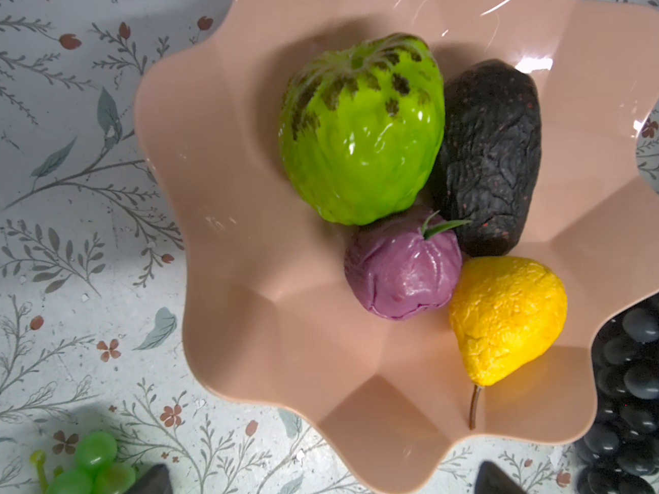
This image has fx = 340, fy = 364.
- If I'm looking through this camera, how far away is the salmon-pink fruit bowl at x=285, y=343 (cm)?
- 17.1 cm.
- Let me know the depth of the bumpy lime-green fruit at x=363, y=117. Measure in cm.
- 12.6 cm.
- How far back from the lens is the dark avocado at x=481, y=182 (cm)?
- 16.2 cm.
- How wide does the small purple fruit at x=403, y=258 measure (cm)?
- 5.5 cm.
